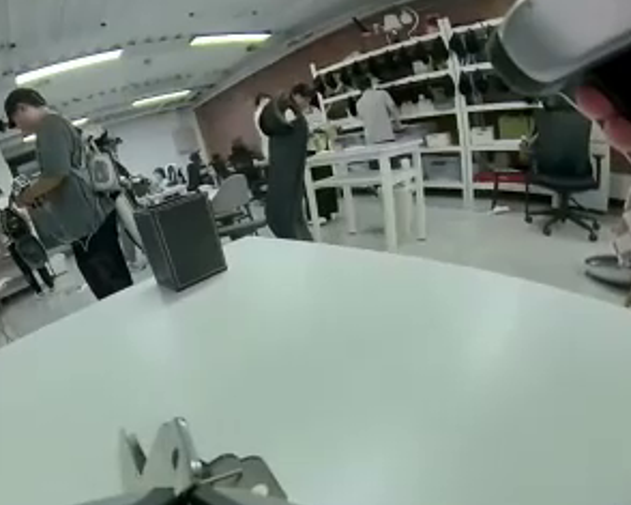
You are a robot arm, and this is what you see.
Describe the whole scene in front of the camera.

A pale table fills the foreground, with a dark box near its far edge and metal gripper parts at the bottom of the view. Behind it is a busy workshop-like room where several people are standing or working. White shelves full of items line a brick-coloured wall, and long lights run along the ceiling.

What is the depth value of pixel (466, 454)?

0.154 m

How far is pixel (338, 286) from where the picture was taken?

0.361 m

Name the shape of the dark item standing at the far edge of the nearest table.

Box-shaped, with rectangular sides

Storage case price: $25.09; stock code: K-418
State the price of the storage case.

$25.09

How long would a straight line from the tabletop @ (391, 368) to pixel (170, 31) be?

4.839 m

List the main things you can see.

There is a pale table, a dark box, metal gripper parts, several people, a white worktable, chairs, loaded shelves and ceiling lights.

i need the depth for the tabletop @ (391, 368)

0.226 m

